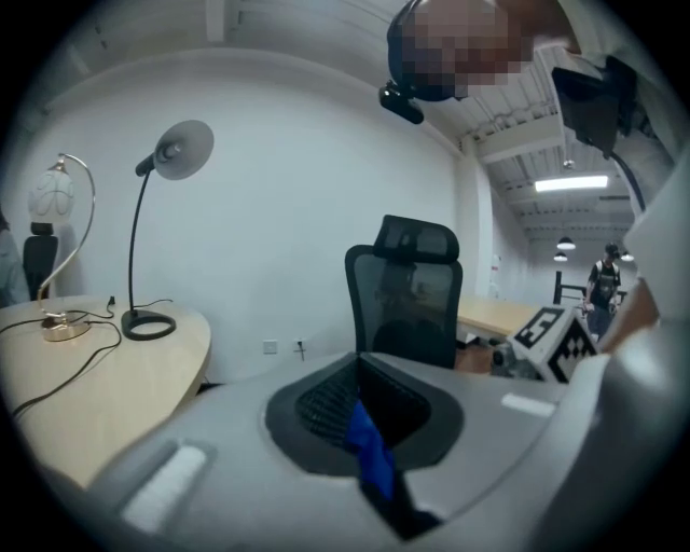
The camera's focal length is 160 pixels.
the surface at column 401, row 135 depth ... 1157 mm.
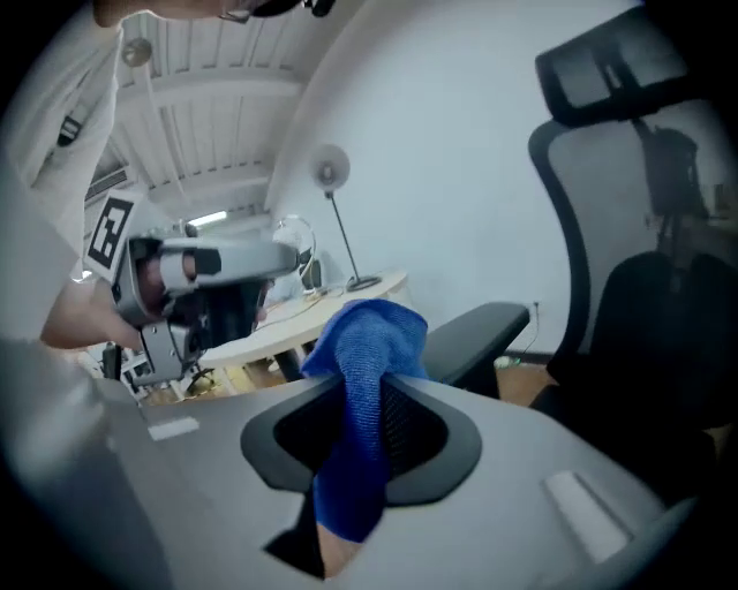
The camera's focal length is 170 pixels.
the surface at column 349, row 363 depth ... 92 mm.
